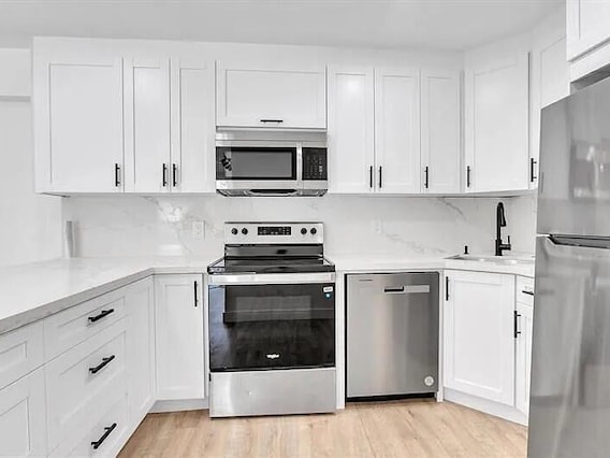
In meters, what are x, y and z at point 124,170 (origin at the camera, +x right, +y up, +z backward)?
(-1.12, 0.36, -2.77)

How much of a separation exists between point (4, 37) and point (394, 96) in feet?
7.97

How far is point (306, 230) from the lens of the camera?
312 cm

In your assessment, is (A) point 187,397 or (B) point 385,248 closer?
(A) point 187,397

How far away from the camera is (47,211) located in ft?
10.1

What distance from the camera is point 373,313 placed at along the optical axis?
8.71 ft

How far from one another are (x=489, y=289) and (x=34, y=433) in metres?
2.21

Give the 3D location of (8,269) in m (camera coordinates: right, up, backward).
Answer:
(-1.58, -0.21, -2.41)

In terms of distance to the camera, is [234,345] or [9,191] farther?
[9,191]

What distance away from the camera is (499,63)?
8.88 ft

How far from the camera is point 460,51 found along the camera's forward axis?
2.89 meters

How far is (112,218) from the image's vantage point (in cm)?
311

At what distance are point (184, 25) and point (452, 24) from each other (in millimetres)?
1546

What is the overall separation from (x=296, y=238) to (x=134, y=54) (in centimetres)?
155

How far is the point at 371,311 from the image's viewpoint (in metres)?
2.66

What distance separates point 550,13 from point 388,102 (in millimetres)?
1003

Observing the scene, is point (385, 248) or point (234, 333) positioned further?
point (385, 248)

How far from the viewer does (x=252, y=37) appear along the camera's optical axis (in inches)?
107

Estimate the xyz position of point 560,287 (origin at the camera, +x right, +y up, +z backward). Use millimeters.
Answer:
(807, -185, -1378)

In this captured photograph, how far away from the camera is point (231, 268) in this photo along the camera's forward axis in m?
2.58

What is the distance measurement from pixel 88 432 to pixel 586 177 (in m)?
1.92
